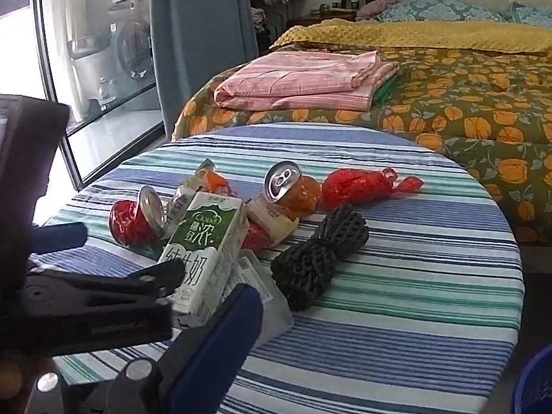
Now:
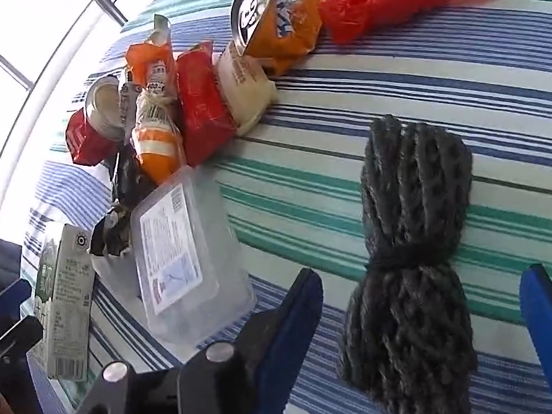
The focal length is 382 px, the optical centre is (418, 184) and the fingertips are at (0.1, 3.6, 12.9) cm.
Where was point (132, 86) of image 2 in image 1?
[184, 200]
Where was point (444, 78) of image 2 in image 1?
[389, 229]
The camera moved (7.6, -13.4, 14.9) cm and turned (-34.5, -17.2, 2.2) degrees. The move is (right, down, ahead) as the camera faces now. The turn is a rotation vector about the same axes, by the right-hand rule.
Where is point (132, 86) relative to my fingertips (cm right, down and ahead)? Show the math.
Same point in image 1: (184, 200)
Lens distortion: too large to triangulate
Depth ≈ 22.2 cm
Right of the camera ≈ -21.7 cm
Down from the camera ≈ -7.4 cm
Offset = (right, down, depth) − fingertips = (-21.7, -7.4, 22.2) − (0.1, 3.6, 12.9) = (-21.8, -11.0, 9.3) cm
Between the fingers? no
